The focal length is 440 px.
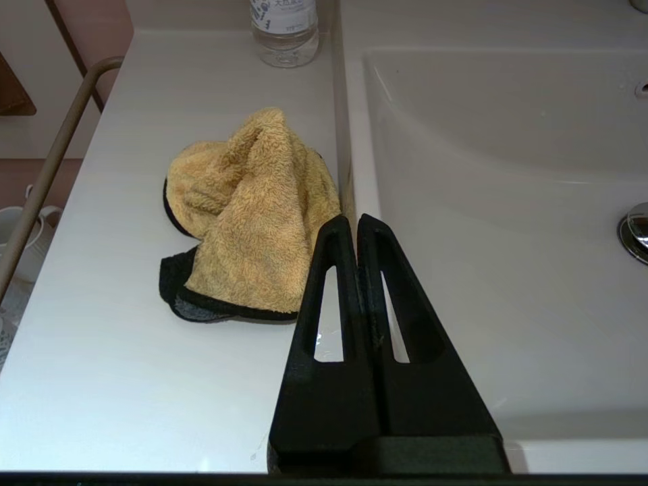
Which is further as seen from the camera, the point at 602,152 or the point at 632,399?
the point at 602,152

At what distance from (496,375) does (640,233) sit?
221 mm

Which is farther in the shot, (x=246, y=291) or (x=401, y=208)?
(x=401, y=208)

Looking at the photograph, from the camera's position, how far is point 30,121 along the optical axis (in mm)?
626

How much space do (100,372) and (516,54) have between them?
425 millimetres

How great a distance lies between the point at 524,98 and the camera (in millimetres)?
429

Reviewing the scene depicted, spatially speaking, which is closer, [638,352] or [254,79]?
[638,352]

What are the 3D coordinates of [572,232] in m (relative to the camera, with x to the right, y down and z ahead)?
(0.233, -0.010, 0.418)

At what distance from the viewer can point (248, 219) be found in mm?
269

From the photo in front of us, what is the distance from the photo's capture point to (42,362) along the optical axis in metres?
0.27

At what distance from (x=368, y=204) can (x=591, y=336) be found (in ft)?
0.71

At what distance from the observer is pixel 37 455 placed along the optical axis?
9.42 inches

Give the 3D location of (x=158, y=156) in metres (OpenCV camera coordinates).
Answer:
(-0.147, -0.077, 0.389)

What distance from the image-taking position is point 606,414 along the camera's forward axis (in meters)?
0.30

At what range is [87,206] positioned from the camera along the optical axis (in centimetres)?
35.0

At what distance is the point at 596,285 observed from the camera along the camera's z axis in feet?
1.26

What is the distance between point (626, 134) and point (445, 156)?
0.17m

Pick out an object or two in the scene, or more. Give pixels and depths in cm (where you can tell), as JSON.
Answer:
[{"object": "towel", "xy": [249, 217], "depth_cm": 26.8}, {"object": "rail", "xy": [17, 235]}]
